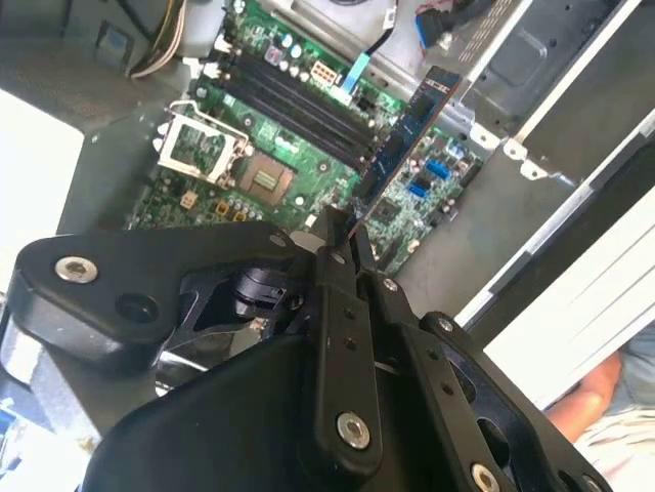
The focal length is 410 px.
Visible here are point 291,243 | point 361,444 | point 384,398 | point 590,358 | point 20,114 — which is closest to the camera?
point 361,444

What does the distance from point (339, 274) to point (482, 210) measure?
0.251m

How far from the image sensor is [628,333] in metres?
0.473

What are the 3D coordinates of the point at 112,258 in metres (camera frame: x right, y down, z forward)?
(-0.040, 0.003, 0.076)

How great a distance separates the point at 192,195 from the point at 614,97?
329 millimetres

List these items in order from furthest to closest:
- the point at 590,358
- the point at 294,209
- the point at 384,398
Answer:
the point at 590,358, the point at 294,209, the point at 384,398

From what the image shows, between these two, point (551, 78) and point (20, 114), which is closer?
point (20, 114)

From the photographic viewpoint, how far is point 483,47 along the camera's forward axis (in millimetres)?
208

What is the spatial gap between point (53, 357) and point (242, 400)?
0.031 meters

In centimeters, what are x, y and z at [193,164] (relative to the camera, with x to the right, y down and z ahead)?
(-11.7, -7.1, 35.6)

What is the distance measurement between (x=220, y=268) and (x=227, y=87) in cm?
27.3

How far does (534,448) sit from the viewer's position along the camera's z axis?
0.082 meters

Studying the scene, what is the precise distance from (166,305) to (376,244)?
0.331 metres

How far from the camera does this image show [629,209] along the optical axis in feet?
0.667

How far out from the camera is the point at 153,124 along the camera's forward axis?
1.007ft

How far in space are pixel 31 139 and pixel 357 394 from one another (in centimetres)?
22.8

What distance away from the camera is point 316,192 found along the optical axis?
0.370 m

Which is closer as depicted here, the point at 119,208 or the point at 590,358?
the point at 119,208

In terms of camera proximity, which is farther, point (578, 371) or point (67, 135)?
point (578, 371)

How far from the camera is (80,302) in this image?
64 millimetres

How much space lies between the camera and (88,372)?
6.5cm

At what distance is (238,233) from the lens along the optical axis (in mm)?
105

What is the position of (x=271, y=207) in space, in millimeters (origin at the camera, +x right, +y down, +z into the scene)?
(-51, -35, 377)
